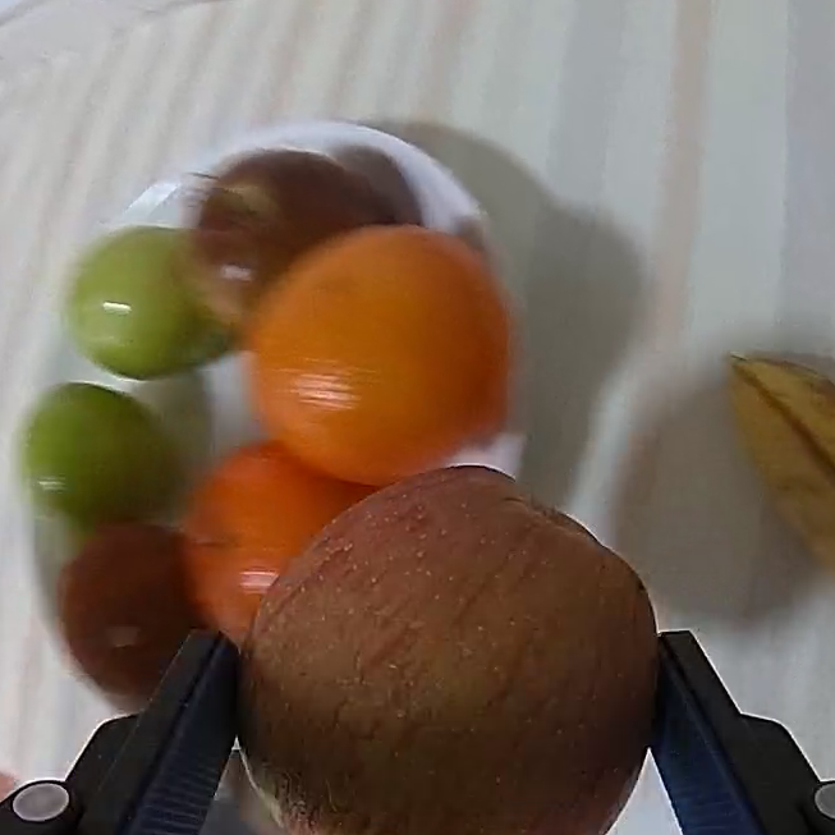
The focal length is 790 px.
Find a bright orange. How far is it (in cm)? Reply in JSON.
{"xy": [376, 349], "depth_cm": 16.8}
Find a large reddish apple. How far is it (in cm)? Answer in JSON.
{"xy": [446, 694], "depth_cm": 9.1}
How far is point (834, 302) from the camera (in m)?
0.196
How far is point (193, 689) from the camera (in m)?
0.097
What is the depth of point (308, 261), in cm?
18.3
